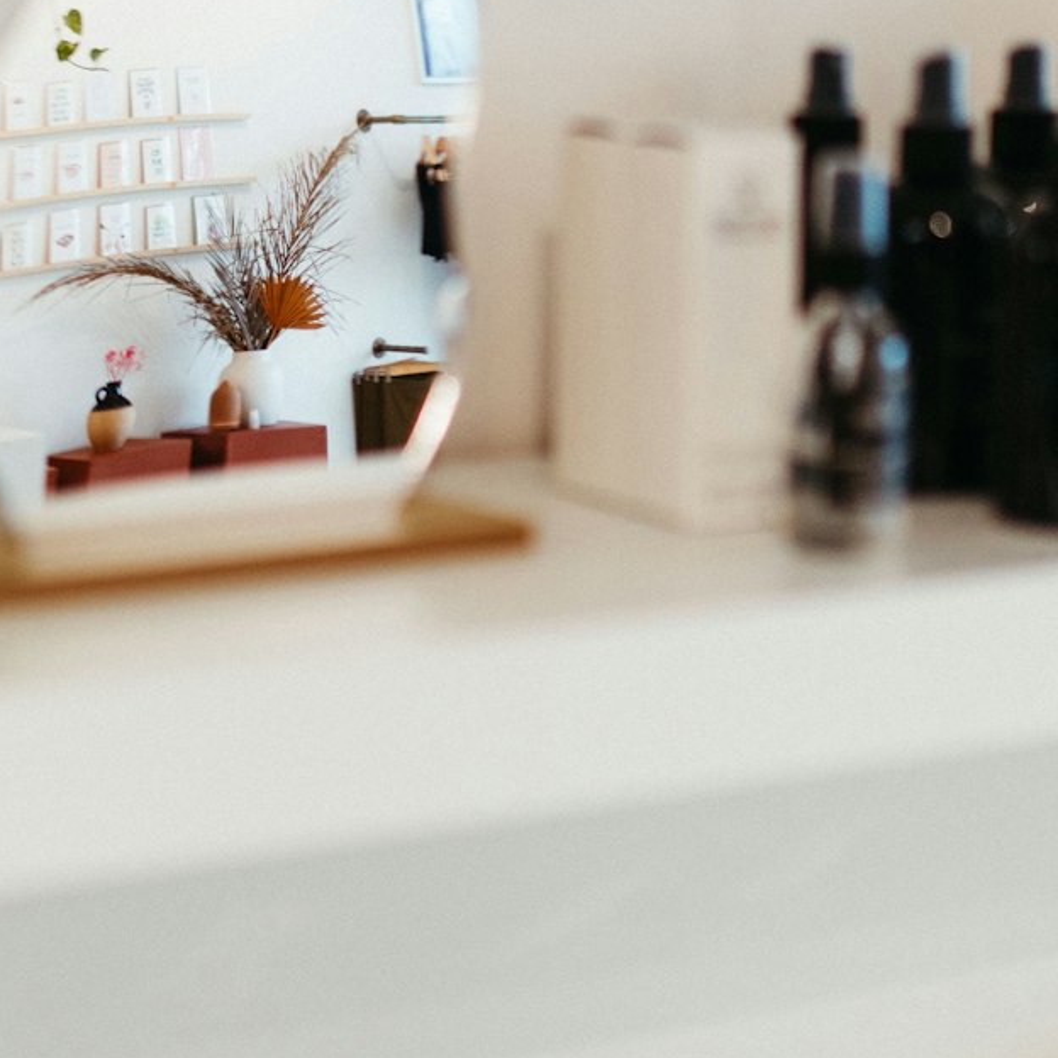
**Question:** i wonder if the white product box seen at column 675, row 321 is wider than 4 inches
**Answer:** no

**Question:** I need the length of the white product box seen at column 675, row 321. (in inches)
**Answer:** I make the white product box seen at column 675, row 321 about 4.9 inches.

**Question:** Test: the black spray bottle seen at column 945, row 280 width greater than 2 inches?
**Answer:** no

